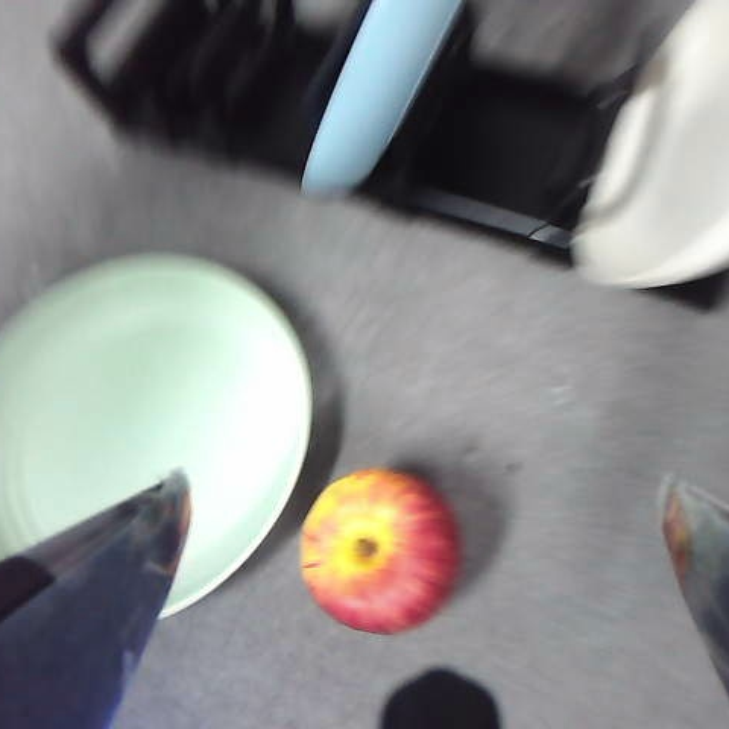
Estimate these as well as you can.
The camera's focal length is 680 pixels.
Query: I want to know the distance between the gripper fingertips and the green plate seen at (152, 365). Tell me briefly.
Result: About 30.1 centimeters.
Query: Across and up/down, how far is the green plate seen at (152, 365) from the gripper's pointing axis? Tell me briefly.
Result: Go 15.6 centimeters left and 7.0 centimeters down.
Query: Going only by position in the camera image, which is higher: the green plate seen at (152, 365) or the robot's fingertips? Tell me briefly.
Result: In the camera image, the green plate seen at (152, 365) appears higher than the robot's fingertips.
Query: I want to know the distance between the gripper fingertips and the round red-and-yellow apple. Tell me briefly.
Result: About 16.1 centimeters.
